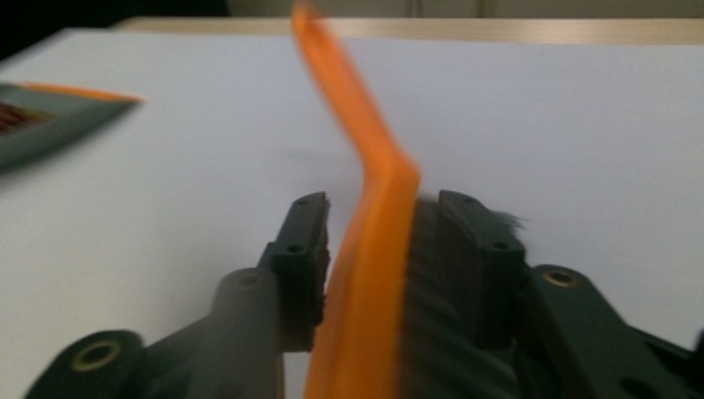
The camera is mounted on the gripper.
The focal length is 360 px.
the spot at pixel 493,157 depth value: 0.211 m.
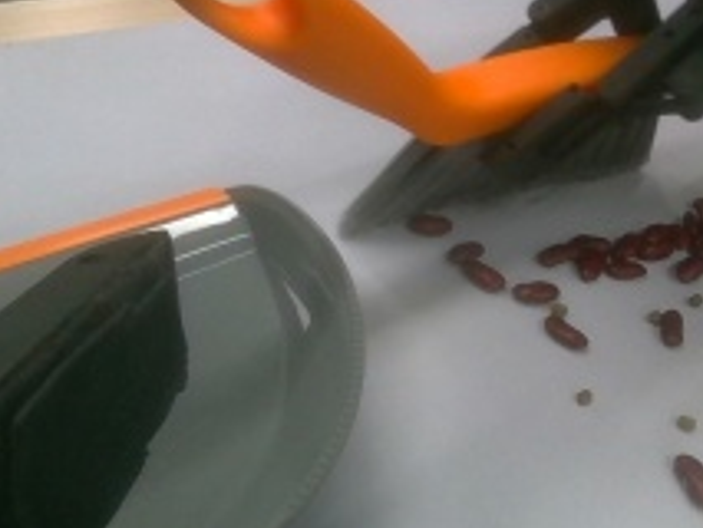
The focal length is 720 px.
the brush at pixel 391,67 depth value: 0.180 m.
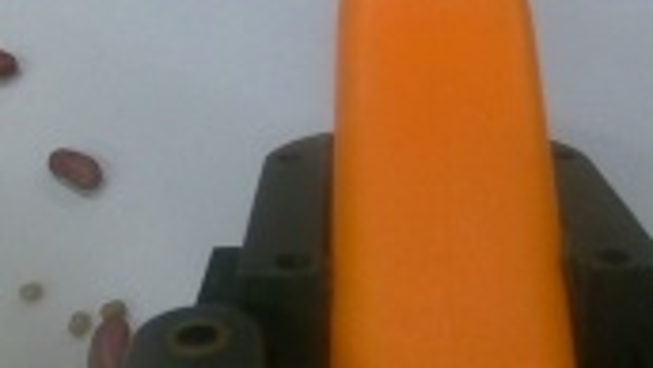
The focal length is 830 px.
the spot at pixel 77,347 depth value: 0.183 m.
